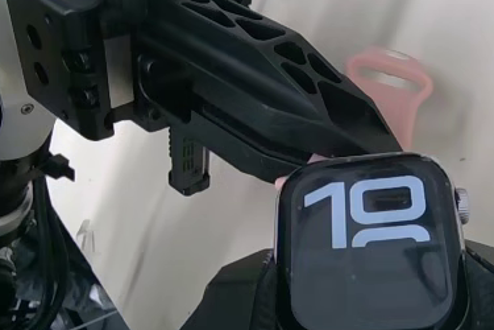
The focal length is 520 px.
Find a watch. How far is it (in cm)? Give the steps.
Position in the image: (373, 258)
Endpoints: (276, 262), (464, 251)
Span in the image = √((464 - 276)² + (262 - 251)²) = 188 px
True span ≈ 3.3 cm
Distance from the camera = focal length · true span / span in the image = 520 · 3.3 / 188 = 9.1 cm
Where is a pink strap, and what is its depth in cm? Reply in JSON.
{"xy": [391, 77], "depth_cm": 19.5}
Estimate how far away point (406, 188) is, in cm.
9.4
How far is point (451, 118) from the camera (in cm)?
17.9
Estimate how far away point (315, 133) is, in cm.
10.7
